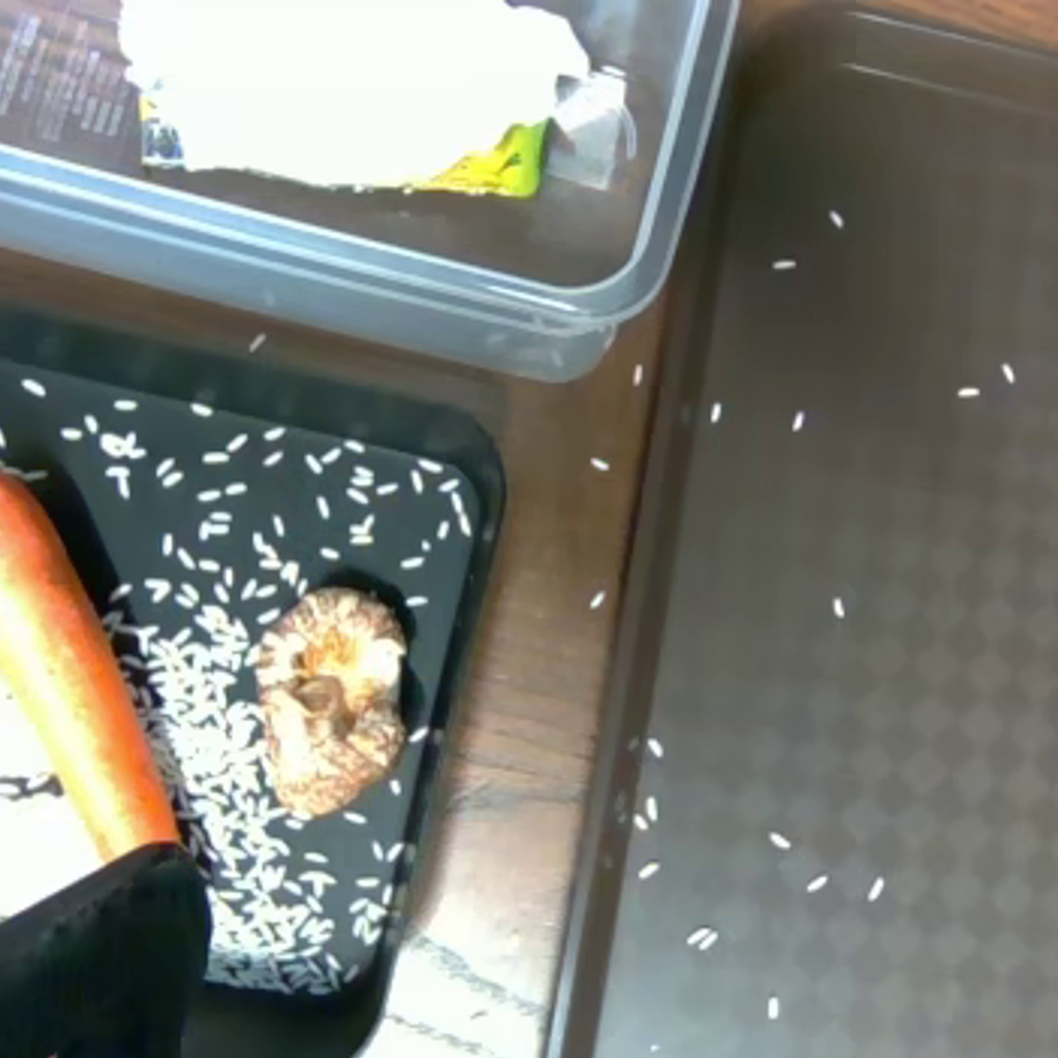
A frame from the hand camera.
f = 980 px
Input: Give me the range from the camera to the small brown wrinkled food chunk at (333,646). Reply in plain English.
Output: The depth of the small brown wrinkled food chunk at (333,646) is 28.2 cm.
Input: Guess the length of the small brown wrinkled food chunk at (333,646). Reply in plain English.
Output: From one end to the other, the small brown wrinkled food chunk at (333,646) is roughly 6.2 cm.
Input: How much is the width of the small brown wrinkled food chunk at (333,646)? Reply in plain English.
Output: The width of the small brown wrinkled food chunk at (333,646) is 3.6 cm.
